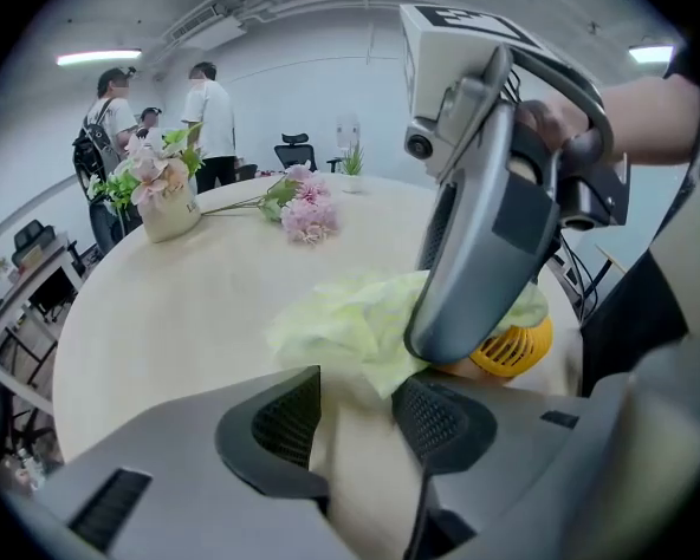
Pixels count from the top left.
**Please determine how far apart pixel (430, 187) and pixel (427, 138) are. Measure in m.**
about 2.822 meters

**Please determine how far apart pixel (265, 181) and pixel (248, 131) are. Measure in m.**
about 3.016 meters

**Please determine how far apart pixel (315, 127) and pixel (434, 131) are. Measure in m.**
about 2.973 meters

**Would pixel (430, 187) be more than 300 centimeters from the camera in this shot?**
no

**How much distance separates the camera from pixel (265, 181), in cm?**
about 59.5 centimeters

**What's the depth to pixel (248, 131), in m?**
about 2.263 meters

